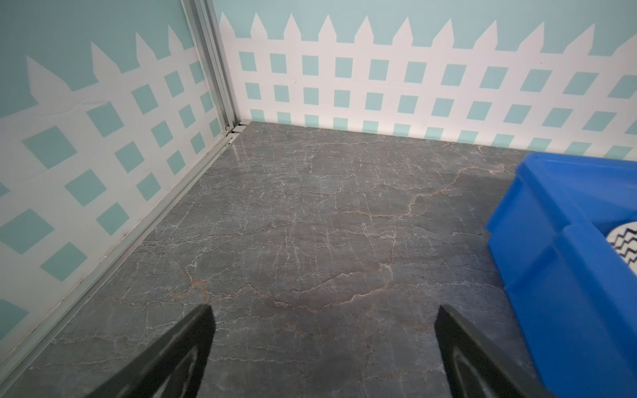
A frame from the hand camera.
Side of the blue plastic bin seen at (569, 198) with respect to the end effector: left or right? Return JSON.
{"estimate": "right"}
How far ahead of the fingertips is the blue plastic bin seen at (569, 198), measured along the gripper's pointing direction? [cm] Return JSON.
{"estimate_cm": 6.6}
